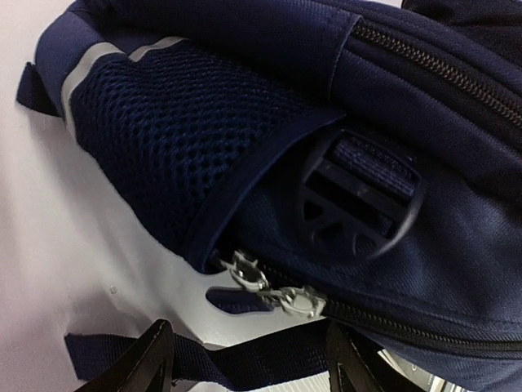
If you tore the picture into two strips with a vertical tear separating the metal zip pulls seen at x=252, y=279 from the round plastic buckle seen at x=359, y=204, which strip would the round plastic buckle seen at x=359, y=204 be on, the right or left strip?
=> Right.
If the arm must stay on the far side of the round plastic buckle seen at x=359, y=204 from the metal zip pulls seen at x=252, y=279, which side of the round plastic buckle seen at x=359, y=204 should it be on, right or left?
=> Right.
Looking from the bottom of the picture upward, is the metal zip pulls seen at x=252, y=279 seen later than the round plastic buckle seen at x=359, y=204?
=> No.
